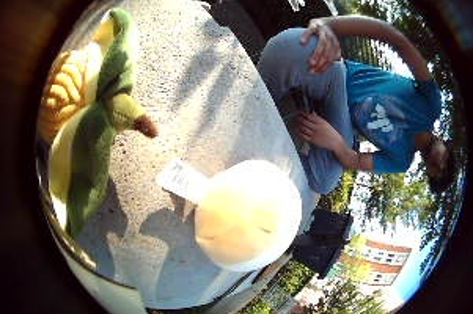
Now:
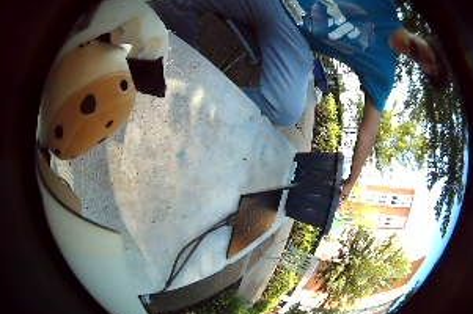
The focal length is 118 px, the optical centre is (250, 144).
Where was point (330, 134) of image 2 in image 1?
[343, 185]
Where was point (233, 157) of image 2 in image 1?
hidden
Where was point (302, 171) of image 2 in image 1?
[316, 224]
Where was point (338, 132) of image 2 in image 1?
[351, 184]
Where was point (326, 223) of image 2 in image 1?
[324, 268]
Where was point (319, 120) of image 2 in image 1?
hidden
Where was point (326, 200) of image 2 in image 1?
[329, 251]
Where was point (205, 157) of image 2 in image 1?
hidden
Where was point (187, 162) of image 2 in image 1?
hidden
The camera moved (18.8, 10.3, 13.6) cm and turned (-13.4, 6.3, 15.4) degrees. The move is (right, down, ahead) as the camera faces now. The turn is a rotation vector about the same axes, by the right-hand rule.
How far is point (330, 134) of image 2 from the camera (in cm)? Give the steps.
Same point in image 1: (343, 185)
Lens distortion: too large to triangulate
Estimated depth: about 383.2 cm
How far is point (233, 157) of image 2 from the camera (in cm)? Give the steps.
Same point in image 1: hidden, so can't triangulate
Estimated depth: about 29.3 cm
